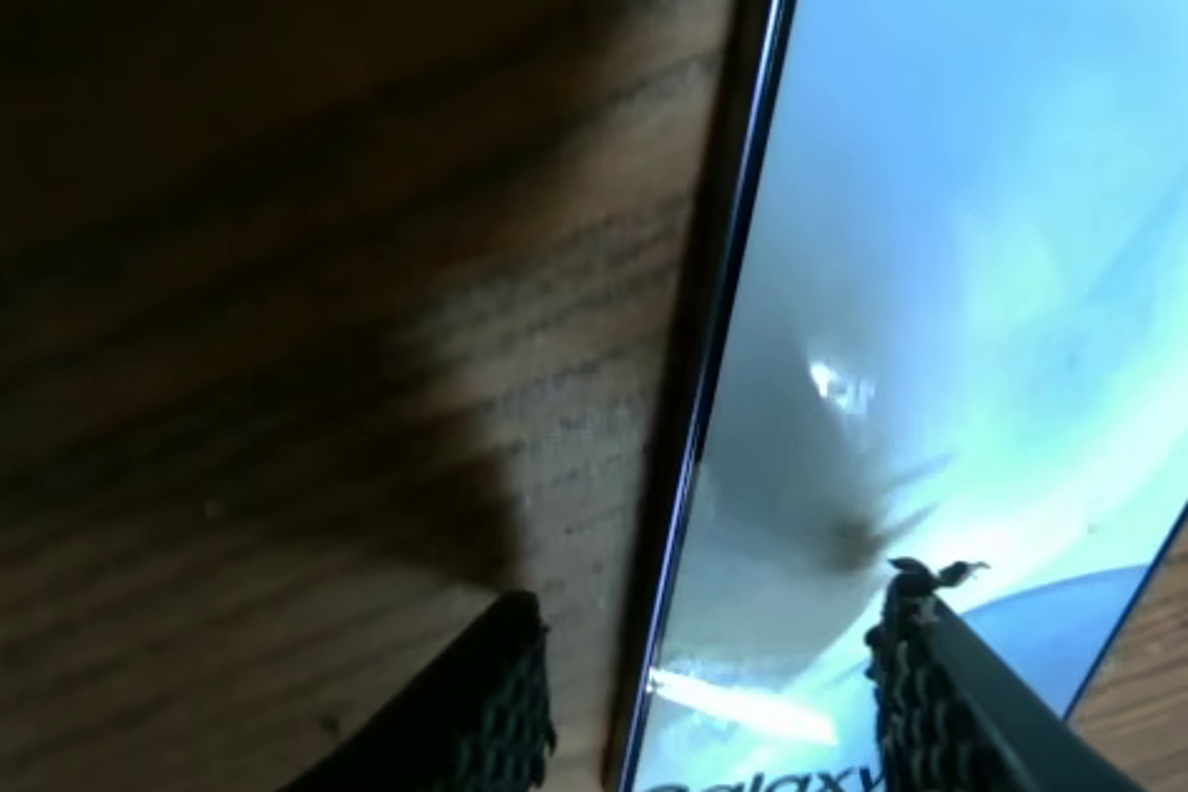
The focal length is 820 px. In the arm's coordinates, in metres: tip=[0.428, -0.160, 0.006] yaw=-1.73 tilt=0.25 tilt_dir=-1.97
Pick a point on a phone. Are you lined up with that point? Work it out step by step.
Phone: pixel (1078, 93)
Spot straight below the gripper: (668, 592)
Gap right in the image: about 0.040 m
Gap up in the image: about 0.059 m
Image right, in the arm's axes = (cos(yaw), sin(yaw)) = (cos(-1.73), sin(-1.73)) = (-0.159, -0.987)
Image up, in the arm's axes = (-sin(yaw), cos(yaw)) = (0.987, -0.159)
Move = gap right * image right + gap up * image up = 0.040 * (-0.159, -0.987) + 0.059 * (0.987, -0.159) = (0.052, -0.049) m
Target = tip + move = (0.428, -0.160) + (0.052, -0.049) = (0.480, -0.209) m
Distance to move = sqrt(0.052^2 + (-0.049)^2) = 0.071 m
Lined up (within 0.02 m)? 0.071 >= 0.02, so no
